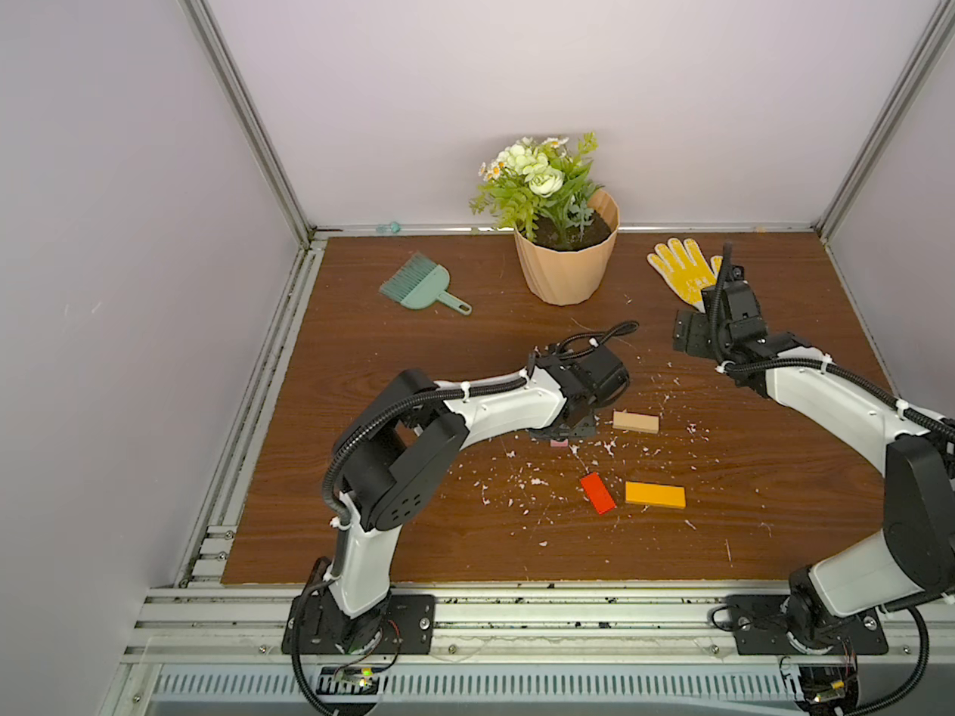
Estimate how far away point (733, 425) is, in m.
0.94
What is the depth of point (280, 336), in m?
1.09
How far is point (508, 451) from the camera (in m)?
0.91
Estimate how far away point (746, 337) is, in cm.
71.0
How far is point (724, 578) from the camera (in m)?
0.79
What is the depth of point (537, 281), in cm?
105.1
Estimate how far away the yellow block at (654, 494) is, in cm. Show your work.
Physical span ≈ 9.3 cm
Endpoints: (624, 490), (685, 497)
Apparent span = √((685 − 624)² + (497 − 490)²) = 61 px
Focal length ≈ 550 px
Distance from the camera = focal length × physical span ÷ apparent span = 550 × 9.3 ÷ 61 = 83.9 cm
